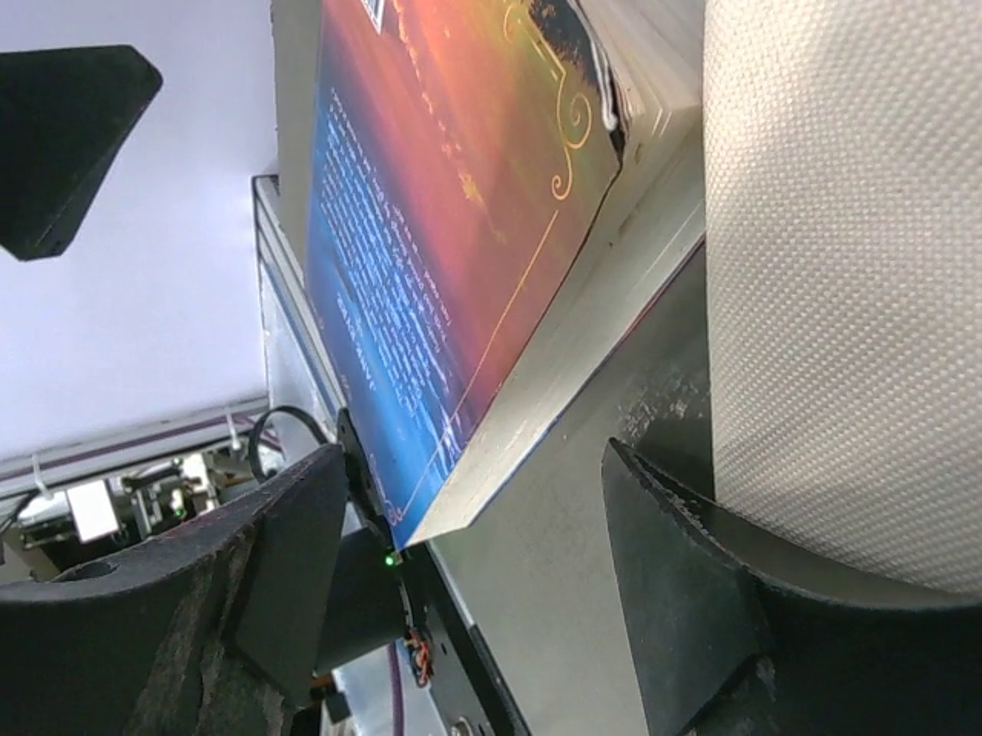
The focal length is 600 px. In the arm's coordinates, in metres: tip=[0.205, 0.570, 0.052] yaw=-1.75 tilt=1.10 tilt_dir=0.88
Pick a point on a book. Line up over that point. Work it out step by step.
Book: at (488, 149)
Going straight down, the gripper lands at: (579, 423)
Error right in the picture ≈ 0.003 m
Error up in the picture ≈ 0.071 m
Picture right, in the arm's axes = (cos(yaw), sin(yaw)) = (cos(-1.75), sin(-1.75)) = (-0.178, -0.984)
Picture up, in the arm's axes = (-sin(yaw), cos(yaw)) = (0.984, -0.178)
Move = error right · picture right + error up · picture up = 0.003 · (-0.178, -0.984) + 0.071 · (0.984, -0.178) = (0.069, -0.016) m
New position = tip + move = (0.205, 0.570) + (0.069, -0.016) = (0.274, 0.554) m
Length of the move = √(0.069² + (-0.016)²) = 0.071 m
Lined up before the move (within 0.02 m)? 0.071 ≥ 0.02, so no
